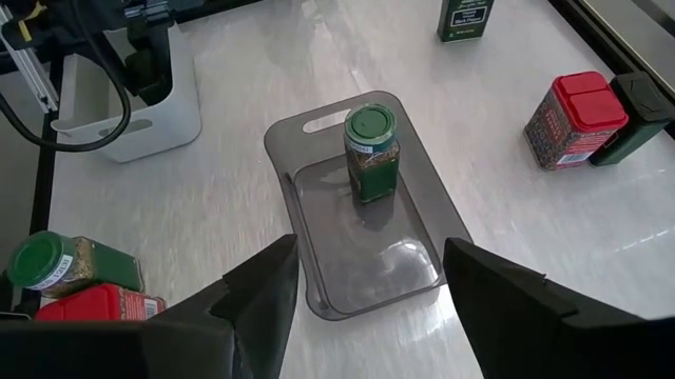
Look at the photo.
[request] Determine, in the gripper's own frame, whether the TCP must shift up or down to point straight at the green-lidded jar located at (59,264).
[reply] In the gripper frame, the vertical direction toward the green-lidded jar located at (59,264) is down.
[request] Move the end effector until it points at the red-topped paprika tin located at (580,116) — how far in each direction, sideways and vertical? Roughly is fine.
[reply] Needs 21 centimetres to the right and 1 centimetre up to point at the red-topped paprika tin located at (580,116).
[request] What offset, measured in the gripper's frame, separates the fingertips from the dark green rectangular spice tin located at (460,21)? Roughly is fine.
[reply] Go 15 centimetres to the right, 11 centimetres up and 40 centimetres forward.
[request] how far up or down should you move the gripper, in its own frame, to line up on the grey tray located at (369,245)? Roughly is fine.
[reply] In gripper coordinates, the vertical correction needed to align with the grey tray located at (369,245) is 12 centimetres down.
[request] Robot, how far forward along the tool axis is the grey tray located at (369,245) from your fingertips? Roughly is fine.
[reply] 22 centimetres.
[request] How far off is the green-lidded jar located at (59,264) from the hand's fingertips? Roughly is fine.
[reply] That's about 28 centimetres.
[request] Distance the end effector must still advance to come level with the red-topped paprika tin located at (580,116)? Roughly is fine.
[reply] 22 centimetres in the pointing direction.
